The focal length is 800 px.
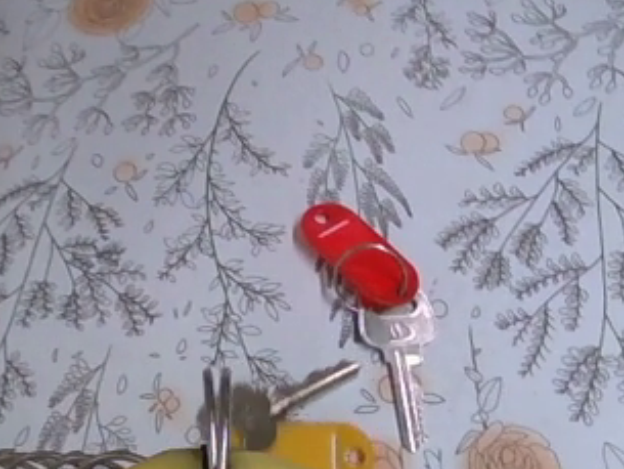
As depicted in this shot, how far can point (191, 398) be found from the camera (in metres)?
0.261

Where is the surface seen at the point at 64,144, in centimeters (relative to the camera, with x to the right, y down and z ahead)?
(-10.1, -3.7, 31.6)

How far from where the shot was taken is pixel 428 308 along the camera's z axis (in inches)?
10.75

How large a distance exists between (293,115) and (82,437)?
14.5 cm

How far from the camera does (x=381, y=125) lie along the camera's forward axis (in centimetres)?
31.1

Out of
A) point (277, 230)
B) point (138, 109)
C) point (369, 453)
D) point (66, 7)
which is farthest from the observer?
point (66, 7)

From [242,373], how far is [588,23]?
197 millimetres

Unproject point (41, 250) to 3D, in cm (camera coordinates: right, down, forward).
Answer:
(-10.2, 0.6, 29.1)

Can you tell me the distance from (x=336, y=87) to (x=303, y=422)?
137 mm

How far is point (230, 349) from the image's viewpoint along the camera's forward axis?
0.269 meters

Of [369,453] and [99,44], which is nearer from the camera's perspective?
[369,453]

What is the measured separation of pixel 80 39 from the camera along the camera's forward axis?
0.344m

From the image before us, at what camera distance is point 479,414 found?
10.04 inches

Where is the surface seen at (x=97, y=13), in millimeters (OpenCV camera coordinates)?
(-98, -101, 352)

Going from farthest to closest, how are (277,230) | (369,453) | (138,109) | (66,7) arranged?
1. (66,7)
2. (138,109)
3. (277,230)
4. (369,453)

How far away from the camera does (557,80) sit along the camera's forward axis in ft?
1.040

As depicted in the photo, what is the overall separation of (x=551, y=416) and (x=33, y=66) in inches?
9.77

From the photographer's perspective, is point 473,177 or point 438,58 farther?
point 438,58

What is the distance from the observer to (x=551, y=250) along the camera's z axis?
28.2cm

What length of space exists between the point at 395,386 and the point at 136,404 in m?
0.084

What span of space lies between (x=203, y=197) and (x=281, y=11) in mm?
99

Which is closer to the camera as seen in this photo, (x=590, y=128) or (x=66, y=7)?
(x=590, y=128)

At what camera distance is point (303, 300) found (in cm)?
27.7
